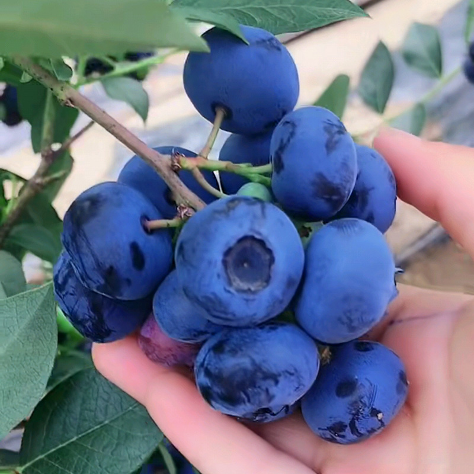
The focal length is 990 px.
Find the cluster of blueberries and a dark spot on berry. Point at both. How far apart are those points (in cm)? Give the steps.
Cluster of blueberries: pixel (249, 258), depth ≈ 15.0 cm
Dark spot on berry: pixel (249, 265), depth ≈ 15.0 cm
Offset across the image ≈ 0.1 cm
Depth offset = 15.0 − 15.0 = 0.0 cm
Distance = √(offset across the image² + depth offset²) = √(0.1² + 0.0²) = 0.1 cm
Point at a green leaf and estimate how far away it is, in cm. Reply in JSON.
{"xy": [377, 79], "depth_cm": 32.0}
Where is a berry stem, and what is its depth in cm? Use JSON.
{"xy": [111, 128], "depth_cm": 16.2}
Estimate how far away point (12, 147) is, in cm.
39.6
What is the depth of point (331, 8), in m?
0.176
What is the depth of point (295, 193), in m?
0.160
